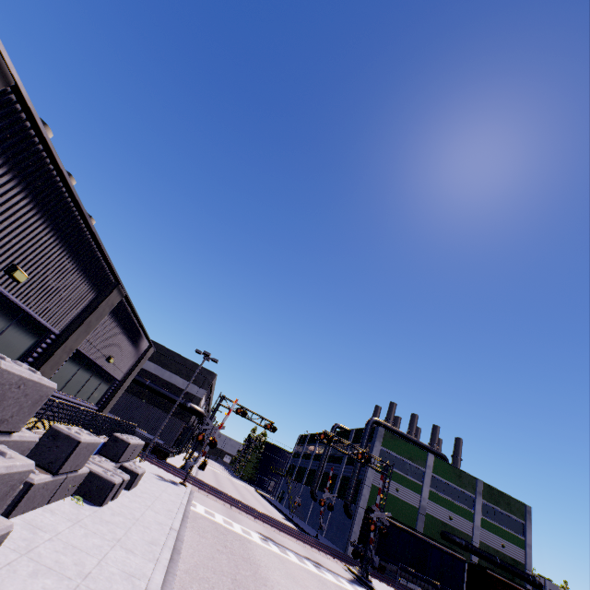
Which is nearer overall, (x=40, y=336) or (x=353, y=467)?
(x=40, y=336)

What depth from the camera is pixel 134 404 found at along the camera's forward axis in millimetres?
31031

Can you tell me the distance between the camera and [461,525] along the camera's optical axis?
3872 cm

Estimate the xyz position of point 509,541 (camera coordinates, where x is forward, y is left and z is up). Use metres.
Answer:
(39.47, -28.68, -32.99)

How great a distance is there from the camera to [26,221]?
6.54m

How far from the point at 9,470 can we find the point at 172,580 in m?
7.25

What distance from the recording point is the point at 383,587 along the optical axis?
24531mm

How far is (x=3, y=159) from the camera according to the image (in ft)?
18.0

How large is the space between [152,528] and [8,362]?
9713 mm

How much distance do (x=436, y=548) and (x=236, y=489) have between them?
1142 inches

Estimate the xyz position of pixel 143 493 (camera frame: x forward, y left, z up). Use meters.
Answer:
(14.88, 7.65, -10.02)

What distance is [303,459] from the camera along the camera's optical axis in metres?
64.2

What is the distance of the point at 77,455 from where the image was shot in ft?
28.5

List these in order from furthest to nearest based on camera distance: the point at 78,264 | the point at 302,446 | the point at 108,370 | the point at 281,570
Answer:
the point at 302,446 > the point at 281,570 > the point at 108,370 > the point at 78,264

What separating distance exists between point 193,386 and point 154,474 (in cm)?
1621

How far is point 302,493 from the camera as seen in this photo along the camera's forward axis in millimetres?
55219

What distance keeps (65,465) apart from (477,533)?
165 feet

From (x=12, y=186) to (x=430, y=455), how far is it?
5004 centimetres

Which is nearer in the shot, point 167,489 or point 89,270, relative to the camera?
point 89,270

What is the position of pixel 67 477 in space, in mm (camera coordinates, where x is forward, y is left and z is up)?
(8820, 6794, -5471)

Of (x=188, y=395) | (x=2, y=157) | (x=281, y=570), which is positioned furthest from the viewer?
(x=188, y=395)

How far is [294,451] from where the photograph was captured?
7381cm

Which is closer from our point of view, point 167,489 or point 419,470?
point 167,489
